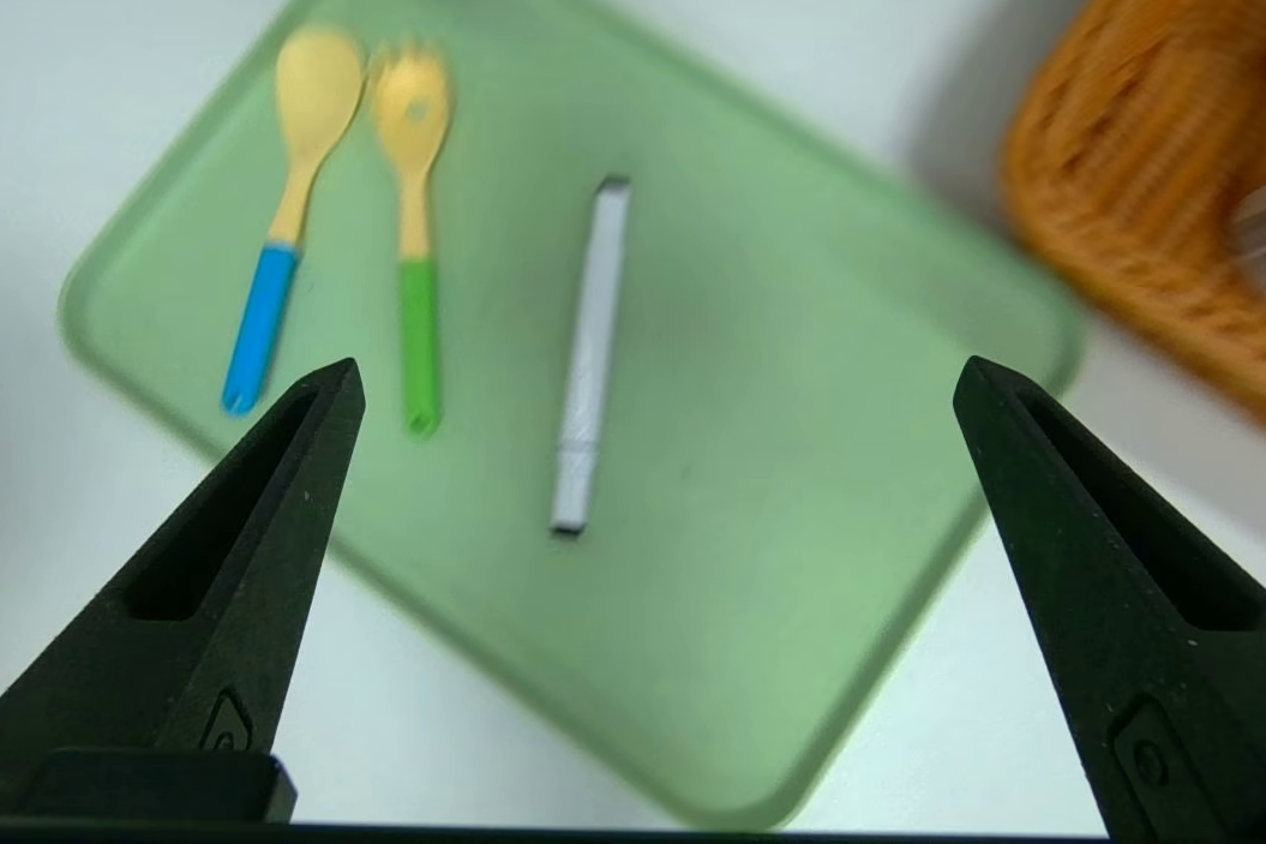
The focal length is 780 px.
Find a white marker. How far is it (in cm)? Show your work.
Location: (607, 239)
Endpoints: (566, 533), (616, 176)
Apparent size = sqrt((616 - 566)^2 + (533 - 176)^2) = 360 px
True size ≈ 15.4 cm
Depth = focal length * true size / apparent size = 780 * 15.4 / 360 = 33.4 cm
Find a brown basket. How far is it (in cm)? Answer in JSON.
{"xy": [1188, 101], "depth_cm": 33.2}
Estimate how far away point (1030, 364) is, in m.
0.328
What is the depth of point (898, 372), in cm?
33.0
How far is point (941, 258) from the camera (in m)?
0.336
